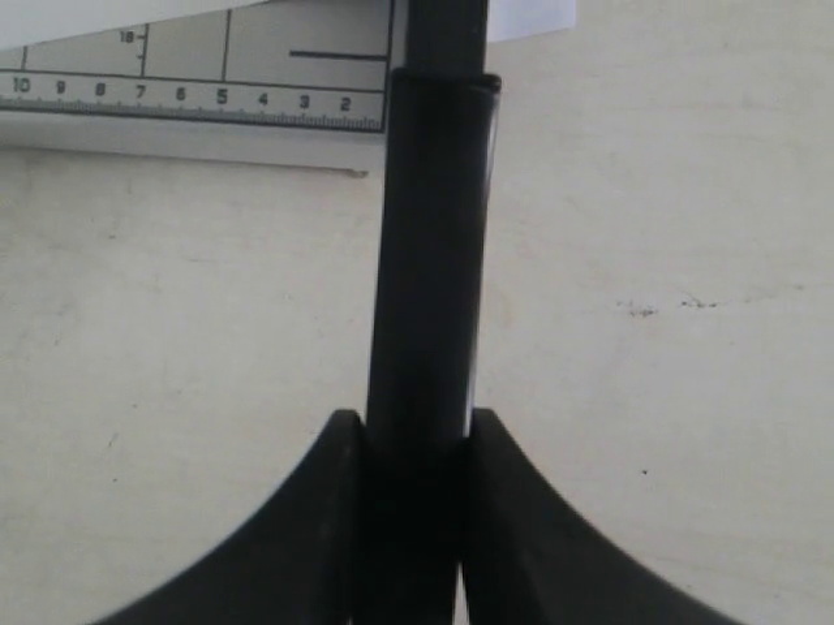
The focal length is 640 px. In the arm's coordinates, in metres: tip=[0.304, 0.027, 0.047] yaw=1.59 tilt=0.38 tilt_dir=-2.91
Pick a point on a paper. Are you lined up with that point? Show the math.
Paper: pixel (30, 22)
Where the gripper would land: (410, 459)
Offset right in the image ≈ -0.098 m
Offset up in the image ≈ 0.098 m
Image right, in the arm's axes = (cos(yaw), sin(yaw)) = (cos(1.59), sin(1.59)) = (-0.019, 1.000)
Image up, in the arm's axes = (-sin(yaw), cos(yaw)) = (-1.000, -0.019)
Move = offset right · image right + offset up · image up = -0.098 · (-0.019, 1.000) + 0.098 · (-1.000, -0.019) = (-0.096, -0.100) m
Target = tip + move = (0.304, 0.027) + (-0.096, -0.100) = (0.208, -0.073) m
Distance to move = √((-0.096)² + (-0.100)²) = 0.139 m
Lined up (within 0.02 m)? 0.139 ≥ 0.02, so no
